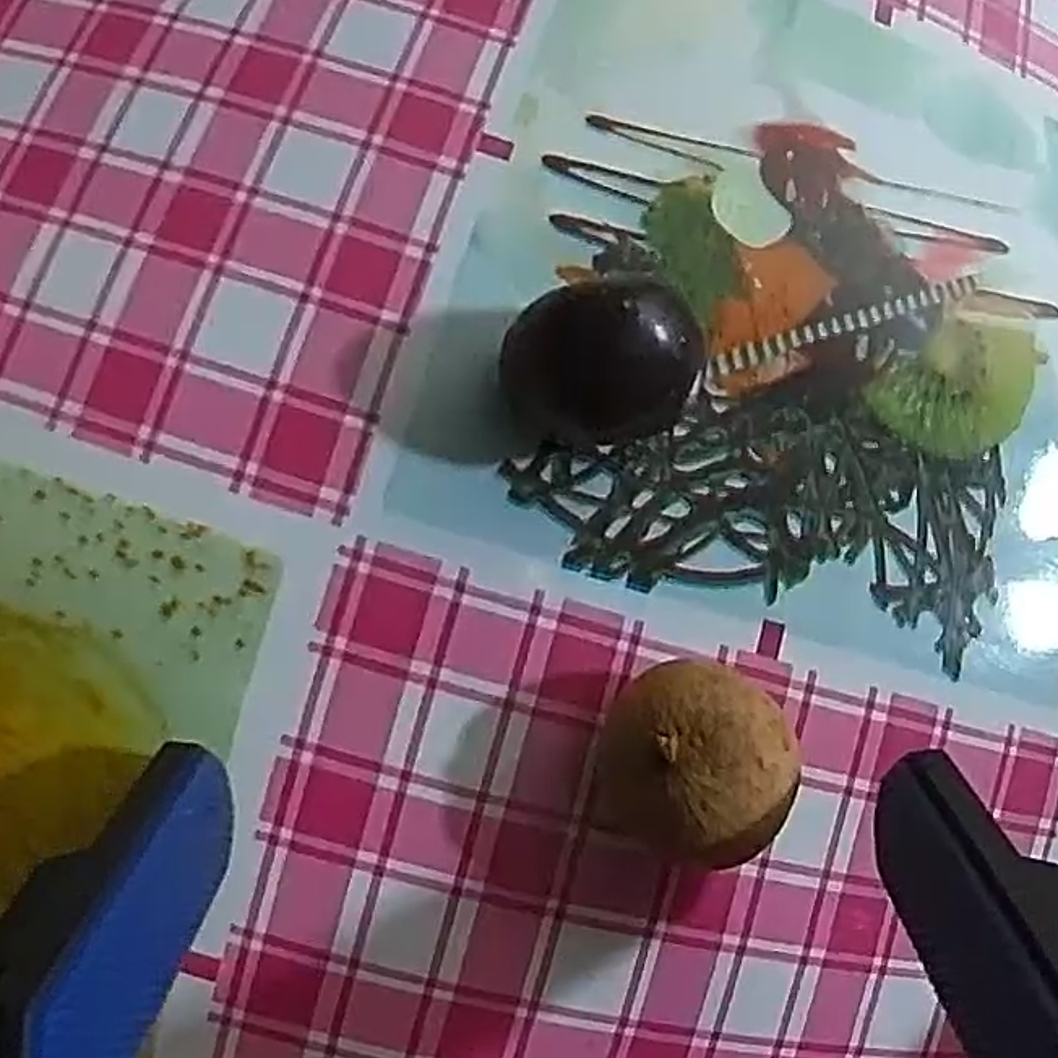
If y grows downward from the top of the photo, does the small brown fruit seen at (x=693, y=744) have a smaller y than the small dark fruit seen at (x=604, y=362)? no
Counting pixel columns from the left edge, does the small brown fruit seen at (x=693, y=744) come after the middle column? yes
